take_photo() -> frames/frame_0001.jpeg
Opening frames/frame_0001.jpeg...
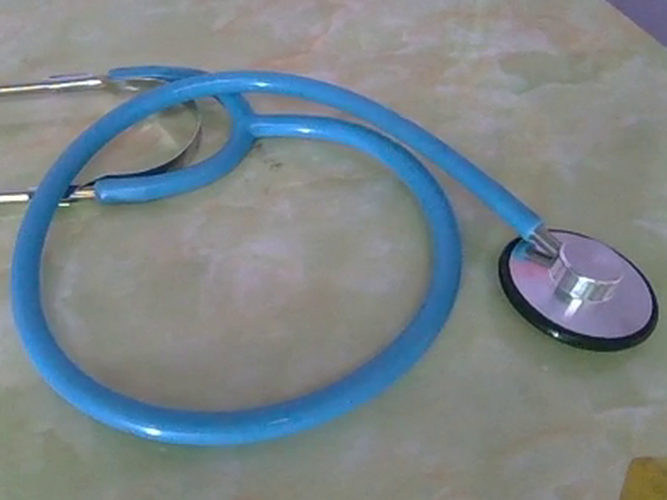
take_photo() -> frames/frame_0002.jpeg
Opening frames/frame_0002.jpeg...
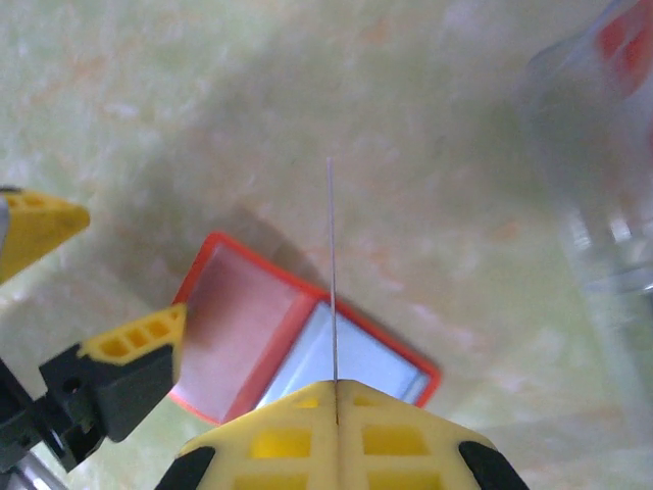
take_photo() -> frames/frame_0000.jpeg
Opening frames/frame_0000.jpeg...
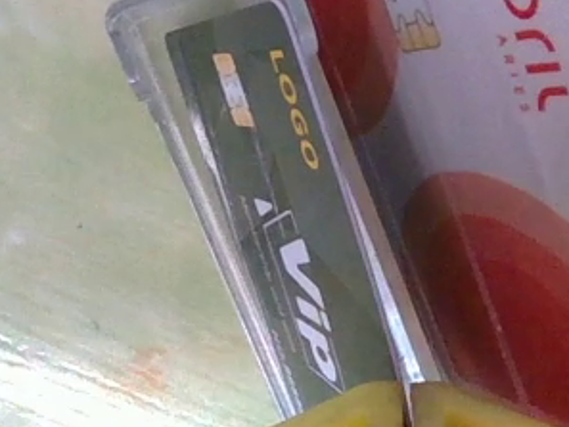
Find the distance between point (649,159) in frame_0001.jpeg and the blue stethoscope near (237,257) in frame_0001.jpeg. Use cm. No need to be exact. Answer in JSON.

{"result_cm": 16}

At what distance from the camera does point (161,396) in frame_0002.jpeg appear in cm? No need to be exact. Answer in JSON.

{"result_cm": 20}

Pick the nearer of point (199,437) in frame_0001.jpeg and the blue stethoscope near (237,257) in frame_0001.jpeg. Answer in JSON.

{"result": "point (199,437) in frame_0001.jpeg"}

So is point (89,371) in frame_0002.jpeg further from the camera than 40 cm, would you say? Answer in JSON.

{"result": false}

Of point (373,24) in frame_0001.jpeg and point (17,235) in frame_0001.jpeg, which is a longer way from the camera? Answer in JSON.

{"result": "point (373,24) in frame_0001.jpeg"}

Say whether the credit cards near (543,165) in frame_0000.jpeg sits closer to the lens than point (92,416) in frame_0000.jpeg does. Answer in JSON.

{"result": true}

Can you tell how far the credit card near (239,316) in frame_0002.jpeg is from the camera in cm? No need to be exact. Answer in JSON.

{"result_cm": 23}

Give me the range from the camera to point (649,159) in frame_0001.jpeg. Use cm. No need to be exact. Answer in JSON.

{"result_cm": 25}

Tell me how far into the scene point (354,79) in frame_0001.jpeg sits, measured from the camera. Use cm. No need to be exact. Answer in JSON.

{"result_cm": 28}

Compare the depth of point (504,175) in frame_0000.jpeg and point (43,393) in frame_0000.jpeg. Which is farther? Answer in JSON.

{"result": "point (43,393) in frame_0000.jpeg"}

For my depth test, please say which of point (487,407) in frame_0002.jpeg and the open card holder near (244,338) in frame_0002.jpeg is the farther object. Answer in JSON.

{"result": "open card holder near (244,338) in frame_0002.jpeg"}

